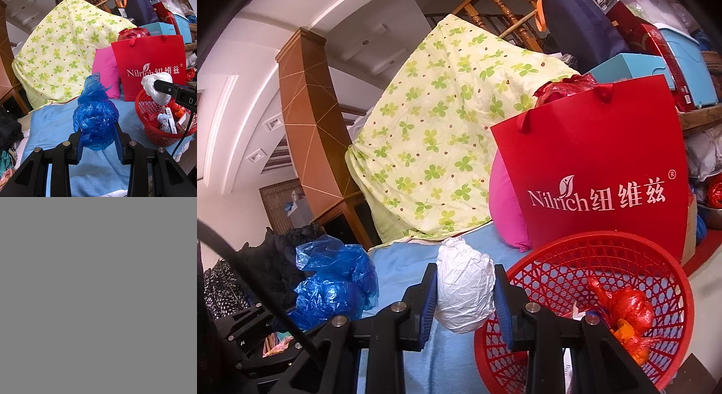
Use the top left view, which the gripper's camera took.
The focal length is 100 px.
Set the gripper width for the crumpled blue plastic bag seen at x=96, y=117: how wide is it?
5.5 centimeters.

What distance separates the blue blanket seen at x=54, y=121 from the camera?
66.6 centimeters.

What's the length of the vector from the blue blanket seen at x=54, y=121 to the crumpled blue plastic bag seen at x=96, y=117?
66.8 centimeters.

